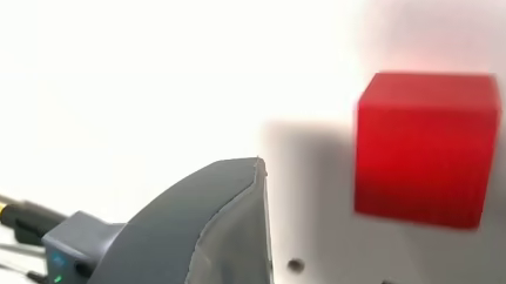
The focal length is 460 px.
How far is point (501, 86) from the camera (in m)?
0.158
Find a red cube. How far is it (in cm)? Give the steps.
Location: (426, 148)
Opposite edges: (355, 144), (493, 153)
Size in pixels = √((493 - 355)² + (153 - 144)²) = 138 px
True size ≈ 3.9 cm
Distance = focal length × true size / size in pixels = 460 × 3.9 / 138 = 13.0 cm
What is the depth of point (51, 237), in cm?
24.4
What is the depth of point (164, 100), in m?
0.210
